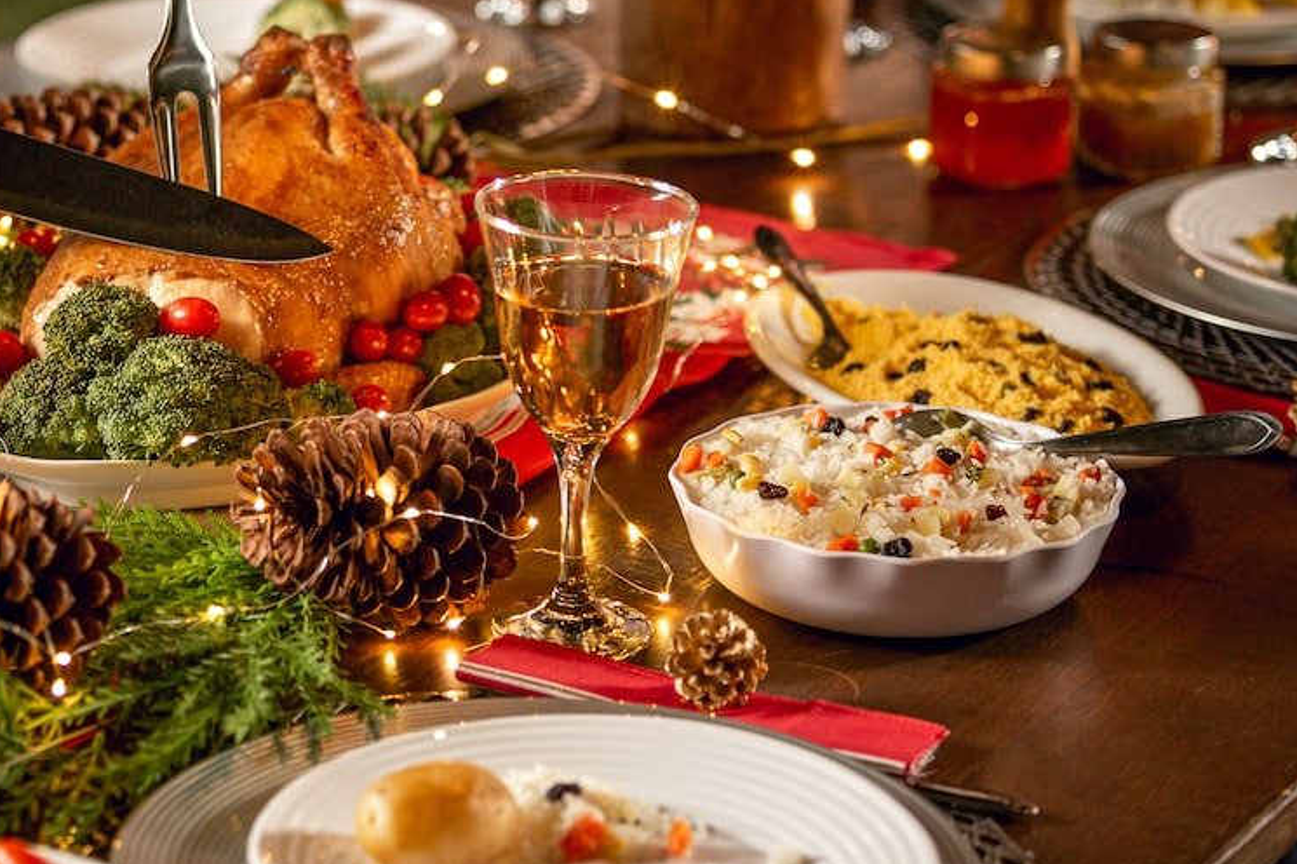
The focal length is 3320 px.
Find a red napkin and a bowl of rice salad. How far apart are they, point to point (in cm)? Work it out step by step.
Red napkin: pixel (658, 692), depth ≈ 140.0 cm
Bowl of rice salad: pixel (890, 521), depth ≈ 144.3 cm
Gap in the image plane ≈ 12.7 cm
Depth gap = 144.3 − 140.0 = 4.3 cm
Distance = √(gap in the image plane² + depth gap²) = √(12.7² + 4.3²) = 13.4 cm
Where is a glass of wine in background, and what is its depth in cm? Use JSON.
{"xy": [582, 351], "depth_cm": 141.7}
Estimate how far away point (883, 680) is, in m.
1.414
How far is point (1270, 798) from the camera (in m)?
1.327
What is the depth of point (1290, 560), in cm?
152.9
